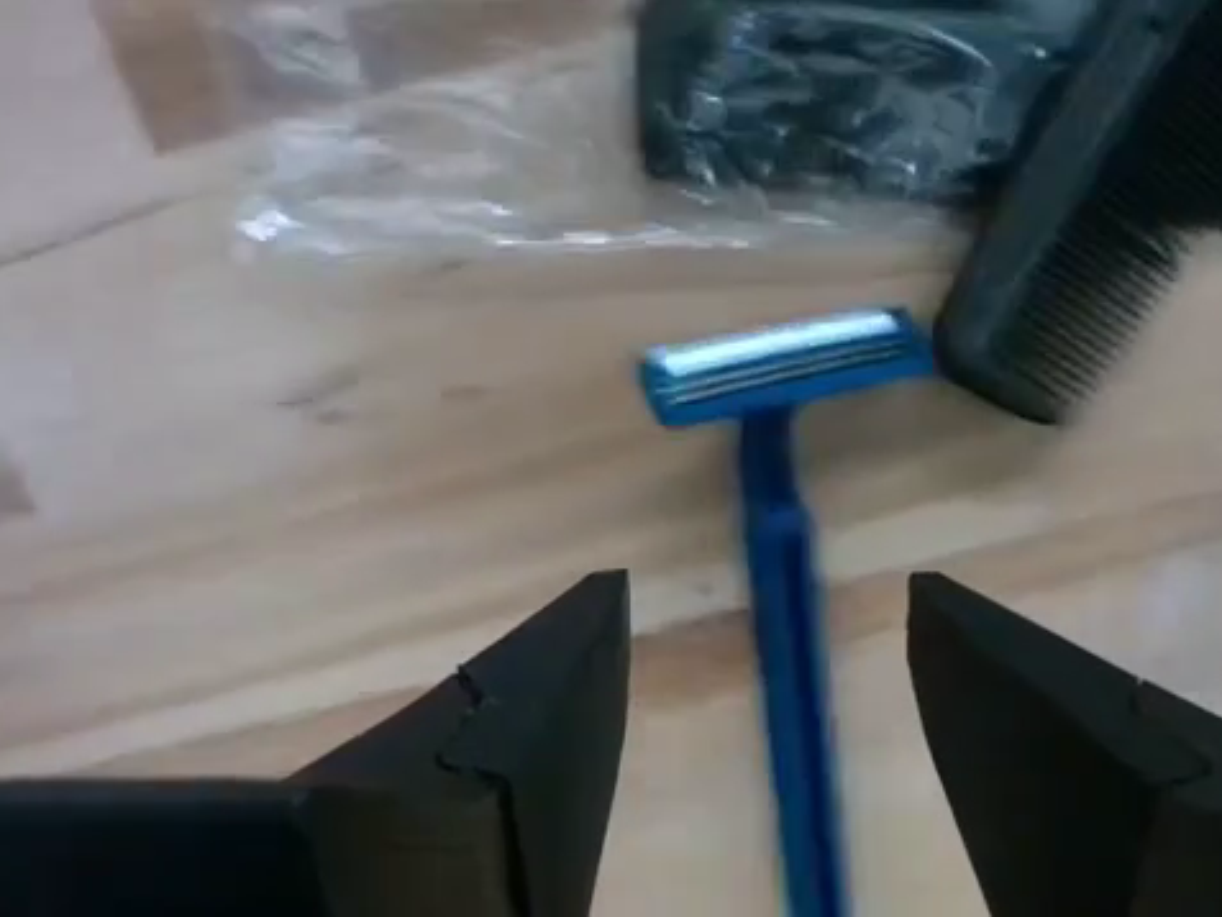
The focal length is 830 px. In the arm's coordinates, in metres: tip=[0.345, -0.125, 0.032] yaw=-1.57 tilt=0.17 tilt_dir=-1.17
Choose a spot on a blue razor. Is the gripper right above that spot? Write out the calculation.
Blue razor: pixel (769, 518)
Where the gripper would land: (741, 557)
Error right in the picture ≈ 0.003 m
Error up in the picture ≈ 0.006 m
Picture right, in the arm's axes = (cos(yaw), sin(yaw)) = (cos(-1.57), sin(-1.57)) = (0.001, -1.000)
Picture up, in the arm's axes = (-sin(yaw), cos(yaw)) = (1.000, 0.001)
Move = error right * picture right + error up * picture up = 0.003 * (0.001, -1.000) + 0.006 * (1.000, 0.001) = (0.006, -0.003) m
Goal = tip + move = (0.345, -0.125) + (0.006, -0.003) = (0.351, -0.128) m
Length of the move = sqrt(0.006^2 + (-0.003)^2) = 0.007 m
Lined up (within 0.02 m)? 0.007 < 0.02, so yes
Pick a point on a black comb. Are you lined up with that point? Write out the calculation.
Black comb: pixel (1125, 185)
Where the gripper would land: (741, 557)
Error right in the picture ≈ 0.050 m
Error up in the picture ≈ 0.053 m
Picture right, in the arm's axes = (cos(yaw), sin(yaw)) = (cos(-1.57), sin(-1.57)) = (0.001, -1.000)
Picture up, in the arm's axes = (-sin(yaw), cos(yaw)) = (1.000, 0.001)
Move = error right * picture right + error up * picture up = 0.050 * (0.001, -1.000) + 0.053 * (1.000, 0.001) = (0.053, -0.050) m
Goal = tip + move = (0.345, -0.125) + (0.053, -0.050) = (0.398, -0.175) m
Length of the move = sqrt(0.053^2 + (-0.050)^2) = 0.073 m
Lined up (within 0.02 m)? 0.073 >= 0.02, so no
